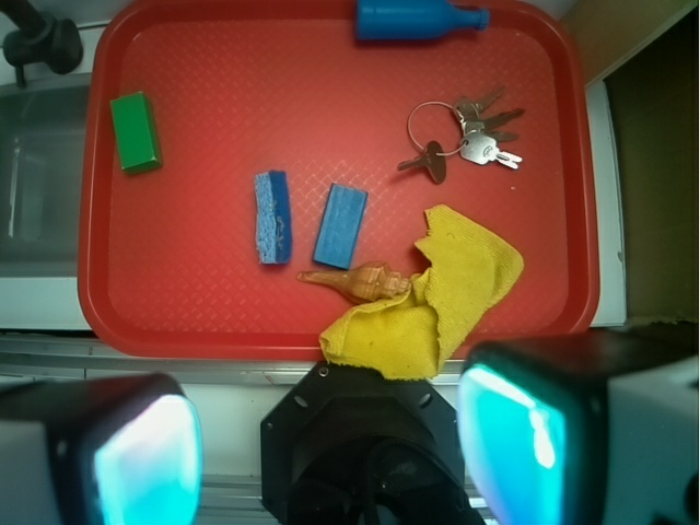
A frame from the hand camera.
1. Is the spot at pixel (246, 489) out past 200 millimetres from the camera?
Yep
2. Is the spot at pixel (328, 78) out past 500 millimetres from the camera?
Nope
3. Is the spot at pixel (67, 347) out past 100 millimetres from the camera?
Yep
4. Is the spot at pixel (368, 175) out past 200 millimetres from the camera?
Yep
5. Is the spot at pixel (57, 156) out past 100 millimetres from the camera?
Yep
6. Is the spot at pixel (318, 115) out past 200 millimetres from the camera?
Yep
